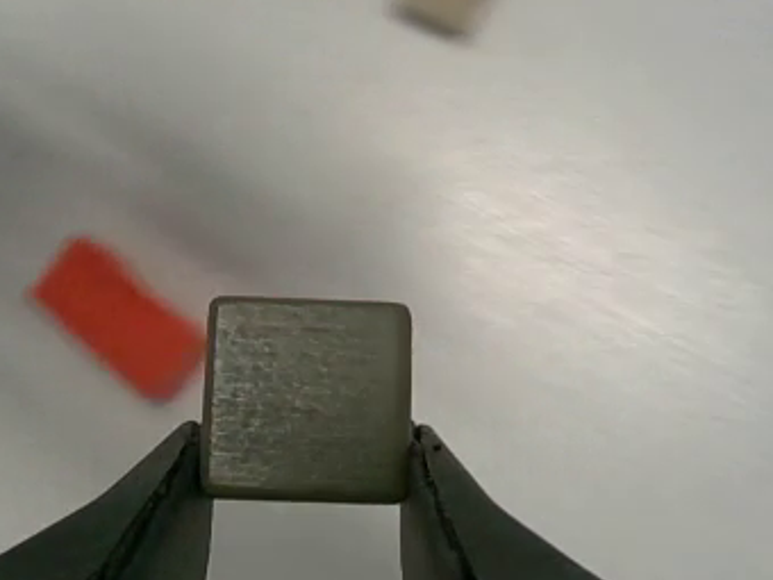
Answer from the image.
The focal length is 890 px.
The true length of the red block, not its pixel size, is 0.06 m.
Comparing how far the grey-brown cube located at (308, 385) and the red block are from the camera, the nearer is the grey-brown cube.
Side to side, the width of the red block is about 0.03 m.
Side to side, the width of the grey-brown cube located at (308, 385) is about 0.03 m.
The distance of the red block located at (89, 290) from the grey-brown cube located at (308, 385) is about 0.20 m.
